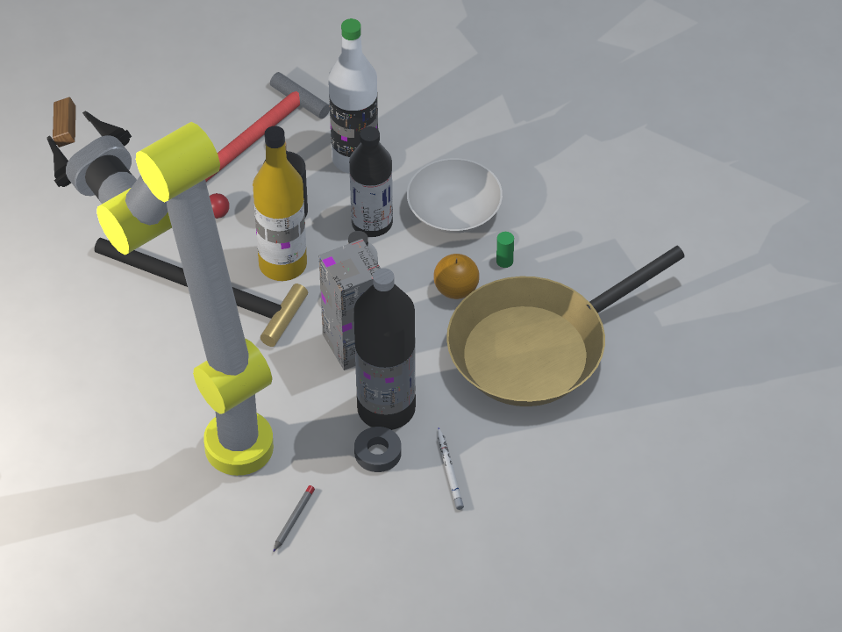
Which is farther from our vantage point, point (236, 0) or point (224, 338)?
point (236, 0)

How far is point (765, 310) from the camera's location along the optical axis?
4.41 metres

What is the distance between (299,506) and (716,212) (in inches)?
33.86

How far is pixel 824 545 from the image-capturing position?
4143mm

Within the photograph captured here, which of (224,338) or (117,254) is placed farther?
(117,254)

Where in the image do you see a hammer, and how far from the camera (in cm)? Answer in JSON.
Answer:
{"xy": [243, 298], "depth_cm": 439.9}

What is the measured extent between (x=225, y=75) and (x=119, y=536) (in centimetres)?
92.0

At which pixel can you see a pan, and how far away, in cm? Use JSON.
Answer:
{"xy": [535, 334], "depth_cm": 437.9}

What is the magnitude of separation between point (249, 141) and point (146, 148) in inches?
31.08

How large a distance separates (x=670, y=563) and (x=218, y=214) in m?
0.93

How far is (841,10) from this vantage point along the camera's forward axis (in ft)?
15.78

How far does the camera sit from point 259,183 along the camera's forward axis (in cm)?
430.7

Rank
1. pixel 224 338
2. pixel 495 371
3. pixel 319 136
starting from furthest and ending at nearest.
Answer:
pixel 319 136 > pixel 495 371 > pixel 224 338

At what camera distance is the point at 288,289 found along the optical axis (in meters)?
4.44

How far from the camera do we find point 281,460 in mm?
4240

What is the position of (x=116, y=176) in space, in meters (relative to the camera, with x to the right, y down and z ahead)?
(-0.425, -0.194, 3.986)

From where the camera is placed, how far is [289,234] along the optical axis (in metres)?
4.37

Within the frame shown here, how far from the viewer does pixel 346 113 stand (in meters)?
4.48

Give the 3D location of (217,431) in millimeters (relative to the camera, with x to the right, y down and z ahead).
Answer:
(-302, 171, 4230)
